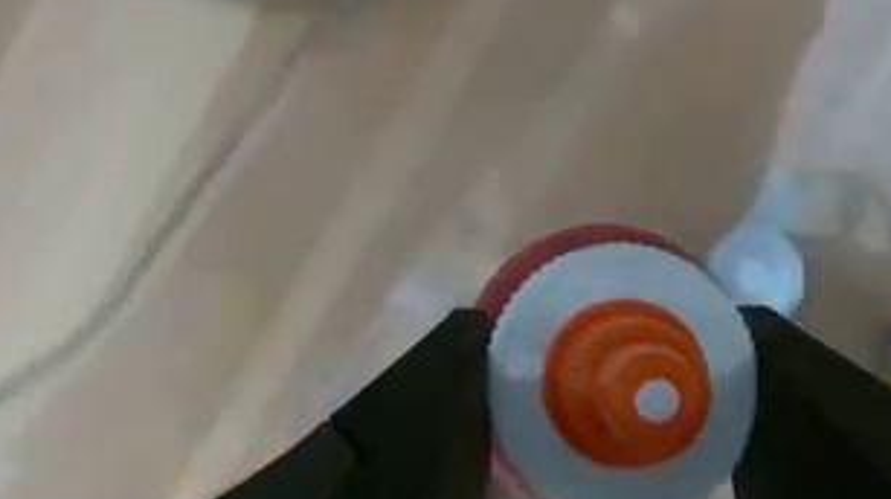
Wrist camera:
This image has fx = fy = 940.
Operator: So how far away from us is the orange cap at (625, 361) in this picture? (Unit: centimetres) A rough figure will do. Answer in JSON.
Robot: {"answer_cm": 9}
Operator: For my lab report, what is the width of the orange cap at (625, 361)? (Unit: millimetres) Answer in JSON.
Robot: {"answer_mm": 15}
